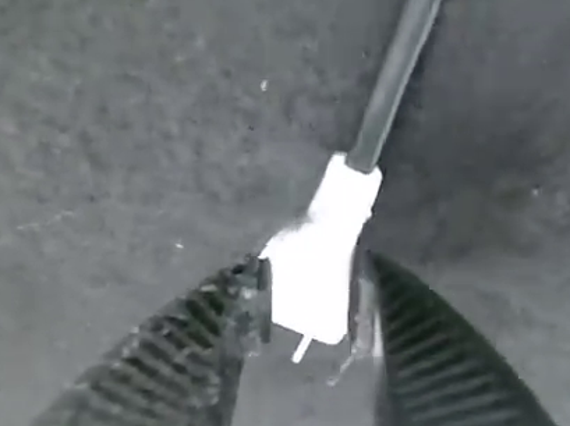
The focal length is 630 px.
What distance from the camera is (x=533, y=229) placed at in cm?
12.0

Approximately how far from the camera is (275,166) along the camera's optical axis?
122 mm

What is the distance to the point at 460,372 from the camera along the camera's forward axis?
0.10 m

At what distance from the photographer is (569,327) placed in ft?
0.45

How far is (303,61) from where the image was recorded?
0.345ft

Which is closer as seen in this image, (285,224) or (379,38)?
(379,38)

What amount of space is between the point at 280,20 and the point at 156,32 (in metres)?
0.02

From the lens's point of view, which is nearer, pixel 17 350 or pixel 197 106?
pixel 197 106

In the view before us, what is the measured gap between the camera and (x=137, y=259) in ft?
0.49

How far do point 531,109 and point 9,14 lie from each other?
0.09m

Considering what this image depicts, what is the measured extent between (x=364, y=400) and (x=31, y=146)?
0.11 metres

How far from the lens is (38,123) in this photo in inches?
4.96

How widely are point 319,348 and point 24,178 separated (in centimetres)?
8.2

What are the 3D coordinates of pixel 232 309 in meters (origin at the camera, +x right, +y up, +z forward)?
(-0.009, -0.017, 0.112)

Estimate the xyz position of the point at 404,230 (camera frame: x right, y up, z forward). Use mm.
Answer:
(24, -4, 127)

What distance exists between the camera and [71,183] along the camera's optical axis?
136 mm

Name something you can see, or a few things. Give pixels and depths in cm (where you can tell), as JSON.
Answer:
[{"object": "black tabletop", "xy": [80, 75], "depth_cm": 11.6}, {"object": "small white two-prong plug", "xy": [318, 258]}]

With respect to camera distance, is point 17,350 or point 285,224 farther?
point 17,350
